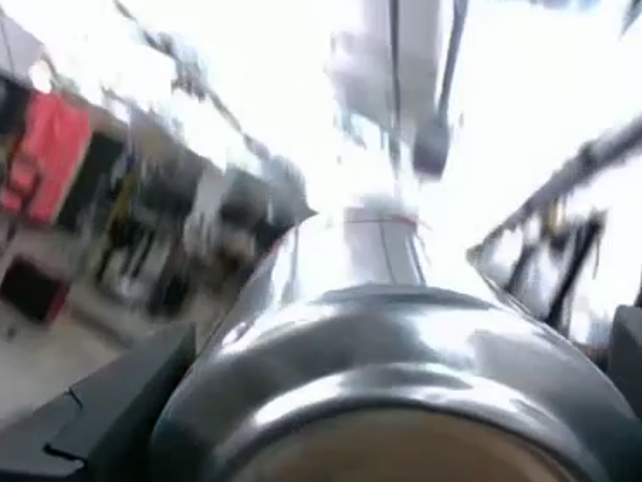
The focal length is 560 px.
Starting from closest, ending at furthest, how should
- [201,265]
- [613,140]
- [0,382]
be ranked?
[613,140], [0,382], [201,265]

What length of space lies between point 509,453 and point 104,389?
0.187 feet

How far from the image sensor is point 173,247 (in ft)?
14.459

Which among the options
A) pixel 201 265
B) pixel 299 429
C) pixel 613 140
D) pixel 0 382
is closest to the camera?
pixel 299 429

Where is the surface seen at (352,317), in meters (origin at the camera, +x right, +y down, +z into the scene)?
(0.004, 0.011, 0.081)

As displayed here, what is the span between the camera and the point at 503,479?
73 mm

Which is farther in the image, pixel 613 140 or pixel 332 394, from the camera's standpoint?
pixel 613 140

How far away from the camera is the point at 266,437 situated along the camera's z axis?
0.235ft

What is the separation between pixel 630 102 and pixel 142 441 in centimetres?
231.0

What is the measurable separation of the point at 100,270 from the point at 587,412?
4.477 m

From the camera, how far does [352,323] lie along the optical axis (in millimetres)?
80

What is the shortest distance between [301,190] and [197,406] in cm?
466.1

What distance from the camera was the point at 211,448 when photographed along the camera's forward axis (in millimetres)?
75

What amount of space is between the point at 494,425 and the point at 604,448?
1.7 cm

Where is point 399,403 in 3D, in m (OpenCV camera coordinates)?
(0.010, 0.021, 0.071)

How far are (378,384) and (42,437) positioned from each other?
0.142ft

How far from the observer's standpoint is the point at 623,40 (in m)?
2.173

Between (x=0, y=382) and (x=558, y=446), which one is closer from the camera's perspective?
(x=558, y=446)

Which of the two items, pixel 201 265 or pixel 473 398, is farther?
pixel 201 265

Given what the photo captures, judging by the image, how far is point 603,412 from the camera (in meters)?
0.078

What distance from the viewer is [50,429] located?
0.070 m

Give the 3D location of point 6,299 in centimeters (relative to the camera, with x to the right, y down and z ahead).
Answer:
(-226.4, 42.1, 385.3)

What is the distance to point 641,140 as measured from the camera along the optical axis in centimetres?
209.7
